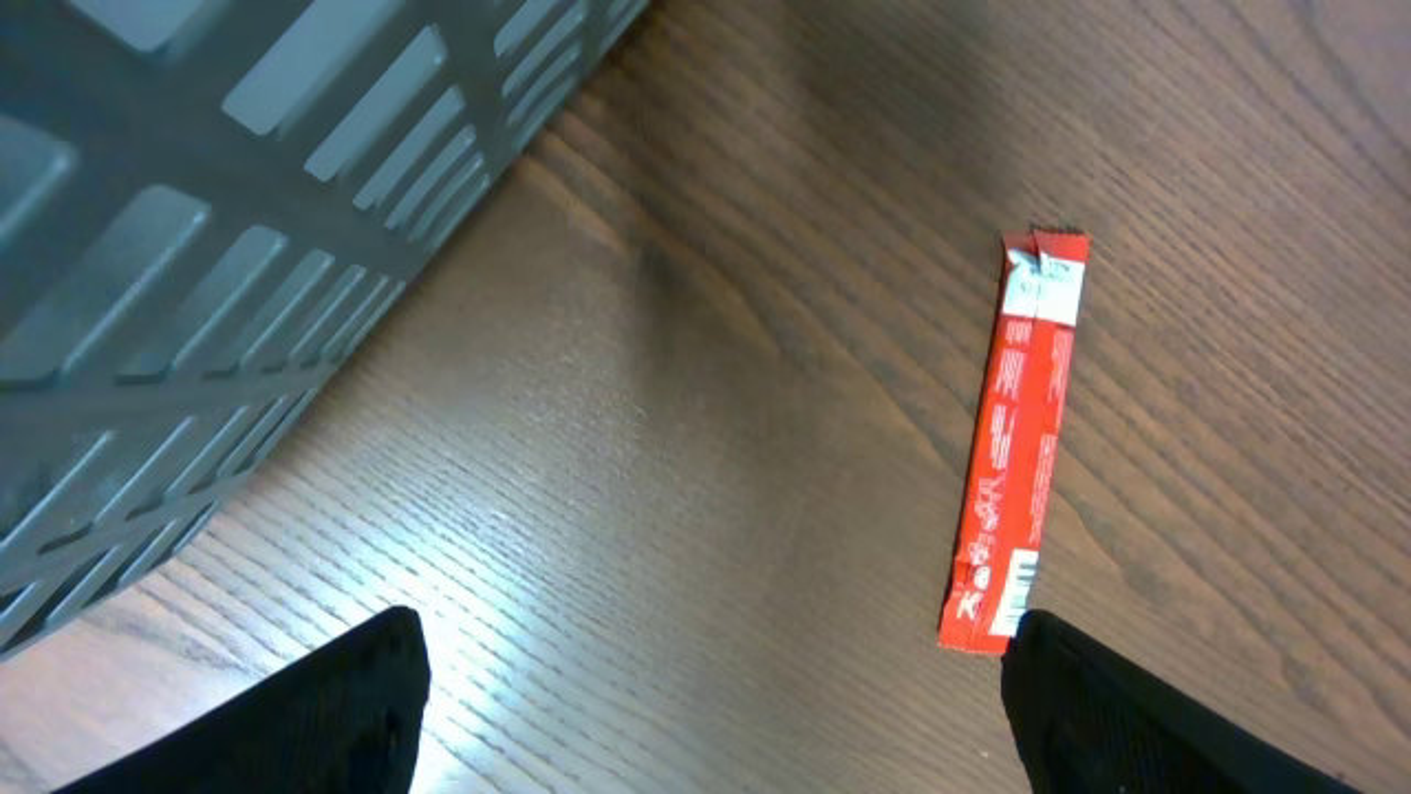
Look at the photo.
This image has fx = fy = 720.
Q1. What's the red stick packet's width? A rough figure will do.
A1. Best guess: 28 millimeters.

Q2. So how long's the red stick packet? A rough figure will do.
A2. I'd guess 156 millimeters.

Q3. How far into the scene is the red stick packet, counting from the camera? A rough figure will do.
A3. Maybe 263 millimeters.

